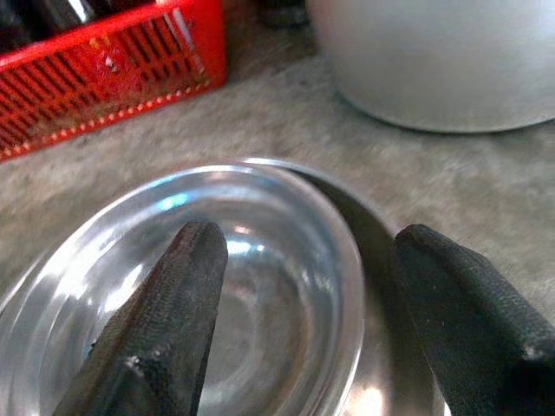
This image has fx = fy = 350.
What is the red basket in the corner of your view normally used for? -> Holding or carrying things
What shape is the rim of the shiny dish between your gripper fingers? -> The rim is round.
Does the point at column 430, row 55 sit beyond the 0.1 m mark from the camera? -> yes
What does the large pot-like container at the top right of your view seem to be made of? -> Metal
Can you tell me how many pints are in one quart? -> 2 pints
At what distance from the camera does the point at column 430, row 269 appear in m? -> I'd estimate 0.080 m.
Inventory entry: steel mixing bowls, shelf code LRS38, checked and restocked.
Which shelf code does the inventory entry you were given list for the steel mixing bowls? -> LRS38
